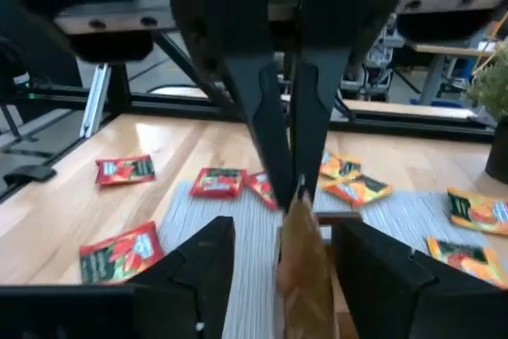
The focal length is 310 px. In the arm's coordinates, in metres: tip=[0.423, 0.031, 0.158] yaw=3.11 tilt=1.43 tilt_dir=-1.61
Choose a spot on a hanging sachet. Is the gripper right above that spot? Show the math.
Hanging sachet: at (304, 259)
Spot straight below the gripper: (283, 223)
Gap right in the picture ≈ 0.004 m
Gap up in the picture ≈ -0.020 m
Picture right, in the arm's axes = (cos(yaw), sin(yaw)) = (cos(3.11), sin(3.11)) = (-1.000, 0.032)
Picture up, in the arm's axes = (-sin(yaw), cos(yaw)) = (-0.032, -1.000)
Move = gap right × picture right + gap up × picture up = 0.004 × (-1.000, 0.032) + (-0.020) × (-0.032, -1.000) = (-0.003, 0.020) m
New position = tip + move = (0.423, 0.031) + (-0.003, 0.020) = (0.420, 0.051) m
Distance to move = √((-0.003)² + 0.020²) = 0.02022 m
Lined up (within 0.02 m)? 0.02022 ≥ 0.02, so no
